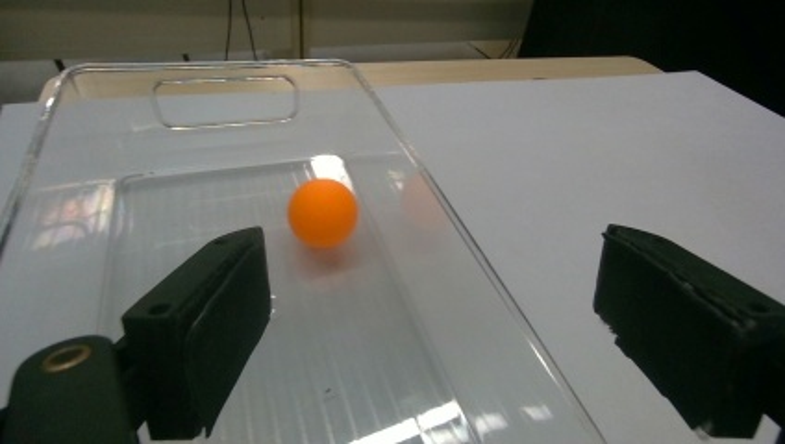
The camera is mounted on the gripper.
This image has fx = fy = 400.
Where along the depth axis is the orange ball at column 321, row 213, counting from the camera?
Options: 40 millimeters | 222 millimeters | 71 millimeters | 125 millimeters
222 millimeters
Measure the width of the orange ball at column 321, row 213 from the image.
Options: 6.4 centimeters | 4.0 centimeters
4.0 centimeters
